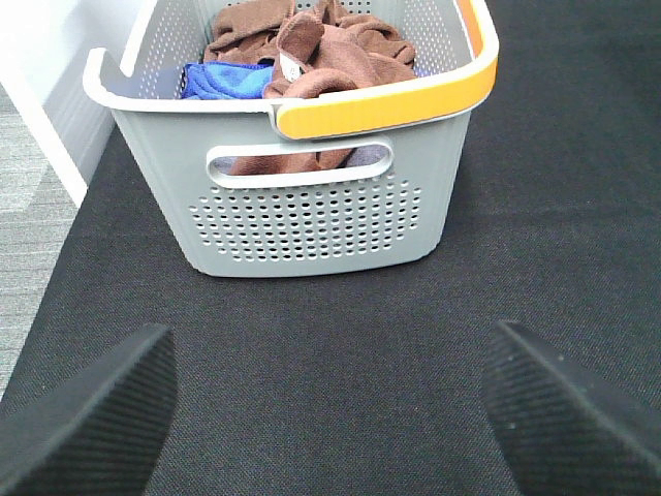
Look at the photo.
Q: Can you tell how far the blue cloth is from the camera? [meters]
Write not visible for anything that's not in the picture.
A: The depth is 0.508 m.
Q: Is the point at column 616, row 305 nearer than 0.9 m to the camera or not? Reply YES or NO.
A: YES
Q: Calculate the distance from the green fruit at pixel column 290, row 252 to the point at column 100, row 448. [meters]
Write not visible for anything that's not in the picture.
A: not visible
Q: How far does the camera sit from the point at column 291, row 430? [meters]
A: The camera is 0.359 m from the point at column 291, row 430.
